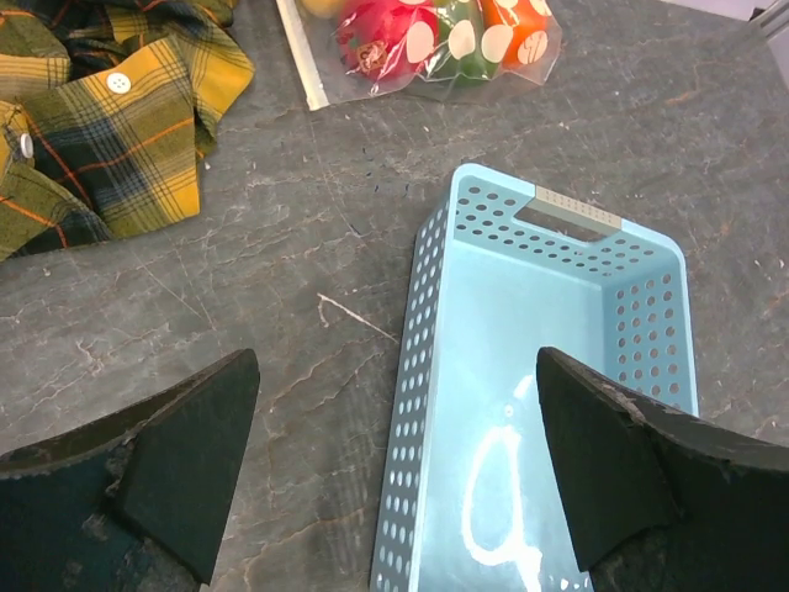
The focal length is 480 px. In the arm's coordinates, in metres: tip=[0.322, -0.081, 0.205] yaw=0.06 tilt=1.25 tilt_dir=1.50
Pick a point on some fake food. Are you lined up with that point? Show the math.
Fake food: pixel (425, 31)
Where the gripper would land, going straight down: (296, 416)
Gap right in the picture ≈ 0.067 m
Gap up in the picture ≈ 0.277 m
Picture right, in the arm's axes = (cos(yaw), sin(yaw)) = (cos(0.06), sin(0.06)) = (0.998, 0.060)
Picture up, in the arm's axes = (-sin(yaw), cos(yaw)) = (-0.060, 0.998)
Move = gap right × picture right + gap up × picture up = 0.067 × (0.998, 0.060) + 0.277 × (-0.060, 0.998) = (0.050, 0.280) m
Goal = tip + move = (0.322, -0.081) + (0.050, 0.280) = (0.372, 0.199) m
Length of the move = √(0.050² + 0.280²) = 0.284 m
Lined up (within 0.02 m)? 0.284 ≥ 0.02, so no
